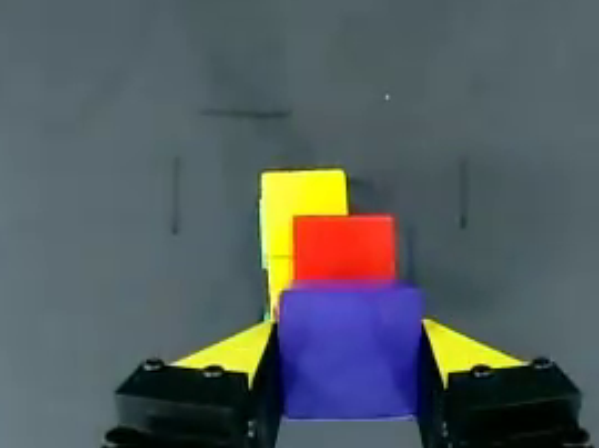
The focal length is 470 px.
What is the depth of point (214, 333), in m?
0.230
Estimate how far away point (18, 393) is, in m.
0.198
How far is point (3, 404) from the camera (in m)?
0.194
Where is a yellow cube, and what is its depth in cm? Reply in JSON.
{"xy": [302, 202], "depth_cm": 16.5}
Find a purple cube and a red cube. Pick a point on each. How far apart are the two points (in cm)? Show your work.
Purple cube: at (347, 336), depth ≈ 10.4 cm
Red cube: at (344, 247), depth ≈ 13.3 cm
Gap across the image ≈ 1.6 cm
Depth gap = 13.3 - 10.4 = 2.9 cm
Straight-line distance = sqrt(gap across the image^2 + depth gap^2) = sqrt(1.6^2 + 2.9^2) = 3.3 cm
